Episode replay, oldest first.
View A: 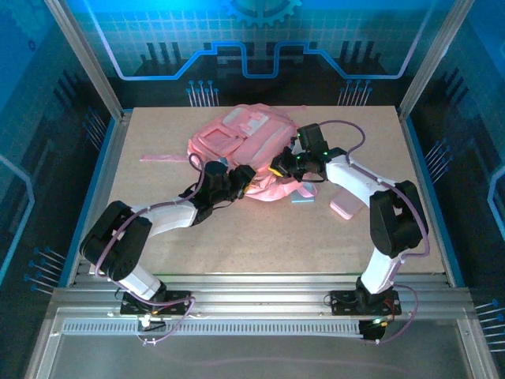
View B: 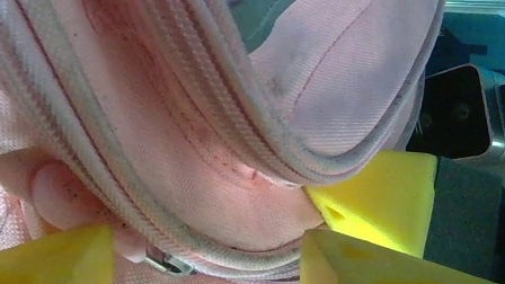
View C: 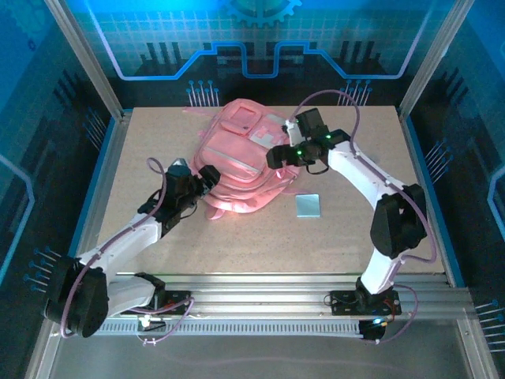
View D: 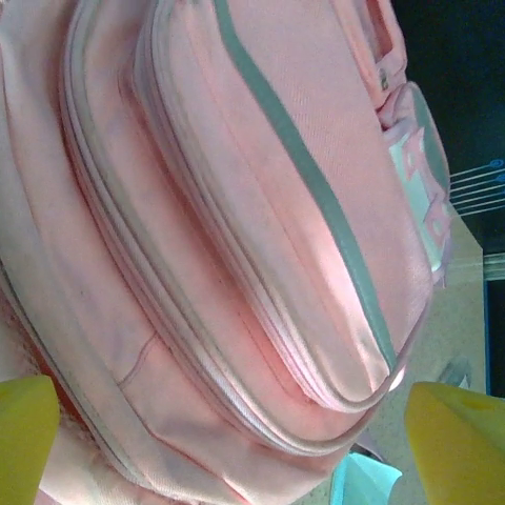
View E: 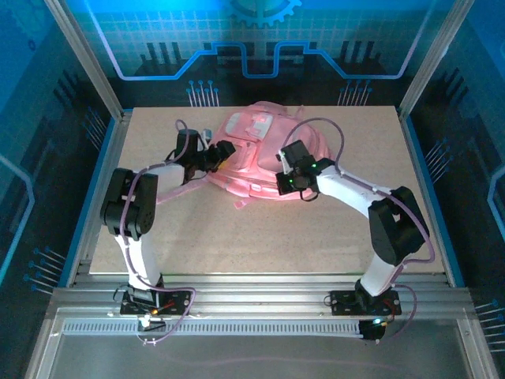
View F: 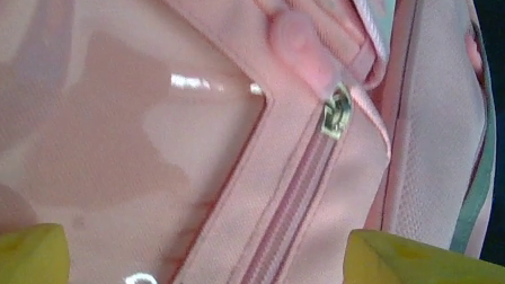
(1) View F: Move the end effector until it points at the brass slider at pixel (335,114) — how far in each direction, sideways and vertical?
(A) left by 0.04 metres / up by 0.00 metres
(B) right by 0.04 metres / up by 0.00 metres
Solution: (B)
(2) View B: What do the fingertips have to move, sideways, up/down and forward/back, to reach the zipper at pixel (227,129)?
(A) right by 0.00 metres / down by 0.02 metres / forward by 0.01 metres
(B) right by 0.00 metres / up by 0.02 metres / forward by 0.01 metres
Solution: (B)
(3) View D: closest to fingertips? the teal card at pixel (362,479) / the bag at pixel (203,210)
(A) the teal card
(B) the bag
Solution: (B)
